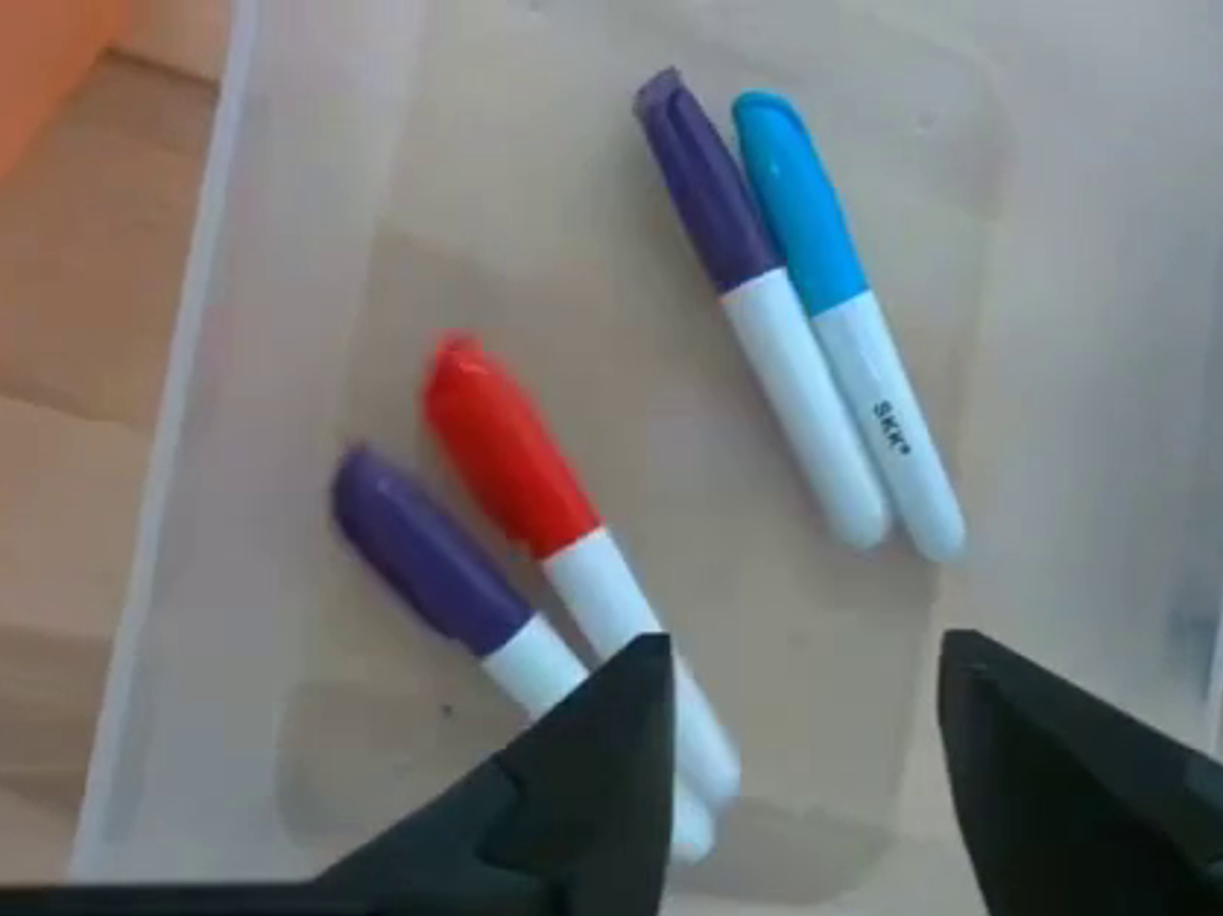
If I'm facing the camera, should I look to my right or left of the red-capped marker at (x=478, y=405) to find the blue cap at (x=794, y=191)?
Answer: left
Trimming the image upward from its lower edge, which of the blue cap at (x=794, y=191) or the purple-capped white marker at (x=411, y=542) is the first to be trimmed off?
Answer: the purple-capped white marker
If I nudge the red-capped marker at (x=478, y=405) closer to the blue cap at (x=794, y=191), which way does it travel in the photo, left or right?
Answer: right
